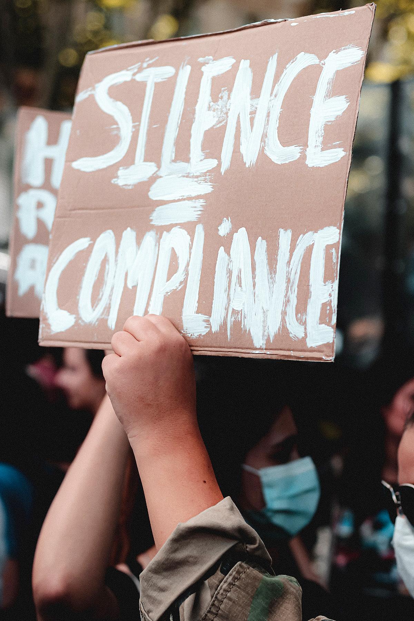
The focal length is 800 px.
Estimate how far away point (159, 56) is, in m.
1.126
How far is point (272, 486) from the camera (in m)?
1.303
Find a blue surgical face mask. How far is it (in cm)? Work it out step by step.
Position in the image: (288, 494)
Opposite edges: (282, 531), (295, 459)
Apparent size = √((295 − 282)² + (531 − 459)²) = 73 px
Physical size ≈ 12.0 cm
Distance = focal length × physical size / apparent size = 800 × 12.0 / 73 = 131.5 cm
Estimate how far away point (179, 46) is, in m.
1.112
